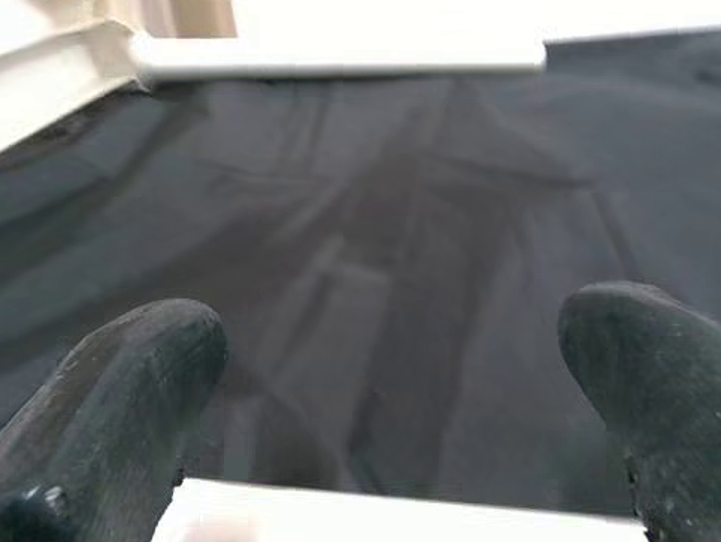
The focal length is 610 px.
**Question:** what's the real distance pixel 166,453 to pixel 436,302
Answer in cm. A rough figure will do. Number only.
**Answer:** 12

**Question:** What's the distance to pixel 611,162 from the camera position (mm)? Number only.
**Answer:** 282

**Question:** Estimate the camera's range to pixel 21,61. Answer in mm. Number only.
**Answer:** 376

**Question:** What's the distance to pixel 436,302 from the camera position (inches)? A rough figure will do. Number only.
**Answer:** 8

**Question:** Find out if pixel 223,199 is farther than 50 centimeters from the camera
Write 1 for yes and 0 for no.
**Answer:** 0

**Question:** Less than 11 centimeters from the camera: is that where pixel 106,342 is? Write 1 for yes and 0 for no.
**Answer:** 1

